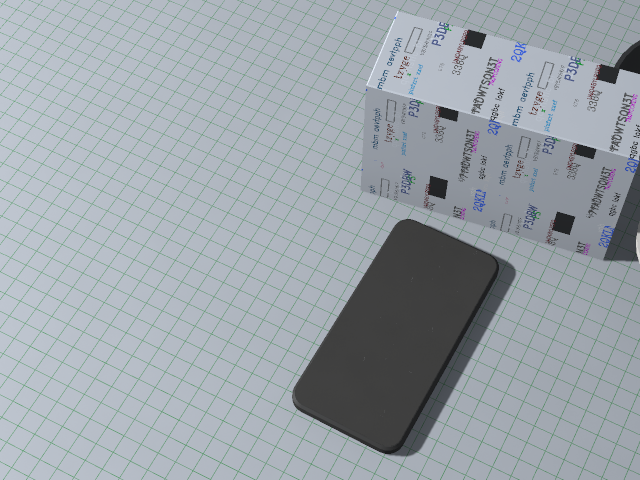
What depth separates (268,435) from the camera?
0.74 m

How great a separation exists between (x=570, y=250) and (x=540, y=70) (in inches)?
4.89

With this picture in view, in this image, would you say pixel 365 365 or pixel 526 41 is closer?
pixel 365 365

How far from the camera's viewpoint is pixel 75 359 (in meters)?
0.76

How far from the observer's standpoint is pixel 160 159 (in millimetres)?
839

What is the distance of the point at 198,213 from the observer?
32.15 inches

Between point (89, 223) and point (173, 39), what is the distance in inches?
6.26

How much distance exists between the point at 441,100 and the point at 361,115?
0.14 m

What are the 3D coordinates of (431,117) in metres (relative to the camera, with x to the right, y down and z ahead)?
(0.064, -0.071, 0.739)

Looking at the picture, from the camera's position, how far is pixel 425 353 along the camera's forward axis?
755 millimetres

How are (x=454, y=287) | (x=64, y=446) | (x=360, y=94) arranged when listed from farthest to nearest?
(x=360, y=94)
(x=454, y=287)
(x=64, y=446)

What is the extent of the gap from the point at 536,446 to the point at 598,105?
19.7 centimetres

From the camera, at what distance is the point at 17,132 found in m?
0.85

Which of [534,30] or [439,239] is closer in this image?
[439,239]

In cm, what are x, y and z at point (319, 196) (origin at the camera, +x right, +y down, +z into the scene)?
(0.0, -2.8, 82.4)

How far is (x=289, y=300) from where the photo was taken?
2.569 feet

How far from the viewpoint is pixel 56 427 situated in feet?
2.42
